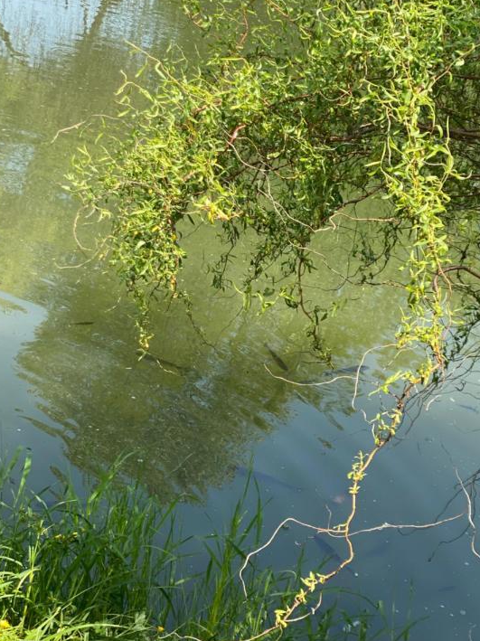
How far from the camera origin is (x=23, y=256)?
641cm

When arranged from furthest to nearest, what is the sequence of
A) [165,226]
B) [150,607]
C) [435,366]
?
[165,226] → [150,607] → [435,366]

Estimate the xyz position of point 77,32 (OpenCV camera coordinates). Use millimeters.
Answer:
(-1987, -3522, 11918)

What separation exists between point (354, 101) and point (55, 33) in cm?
873

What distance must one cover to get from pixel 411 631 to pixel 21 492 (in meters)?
1.75

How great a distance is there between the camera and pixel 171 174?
401 cm

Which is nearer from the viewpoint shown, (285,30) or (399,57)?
(399,57)

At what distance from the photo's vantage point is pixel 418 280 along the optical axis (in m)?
3.11

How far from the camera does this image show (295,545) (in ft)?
14.6

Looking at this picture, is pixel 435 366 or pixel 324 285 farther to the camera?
pixel 324 285

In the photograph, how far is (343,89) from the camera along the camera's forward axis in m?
3.68

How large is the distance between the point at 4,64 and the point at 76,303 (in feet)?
16.4

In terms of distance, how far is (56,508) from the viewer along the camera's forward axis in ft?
11.7

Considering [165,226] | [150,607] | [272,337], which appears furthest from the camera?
[272,337]

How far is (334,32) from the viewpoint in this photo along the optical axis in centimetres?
355

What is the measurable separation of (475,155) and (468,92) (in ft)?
0.90

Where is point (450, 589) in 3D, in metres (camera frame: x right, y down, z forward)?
(0.96, 1.22, 4.45)

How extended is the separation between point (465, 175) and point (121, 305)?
275cm

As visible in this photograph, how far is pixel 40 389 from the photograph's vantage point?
5.13 m

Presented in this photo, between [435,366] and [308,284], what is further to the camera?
[308,284]

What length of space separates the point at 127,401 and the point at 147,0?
10633mm

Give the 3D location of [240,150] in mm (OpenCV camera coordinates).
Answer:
(4, -745, 4271)

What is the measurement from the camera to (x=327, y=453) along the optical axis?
17.1 ft
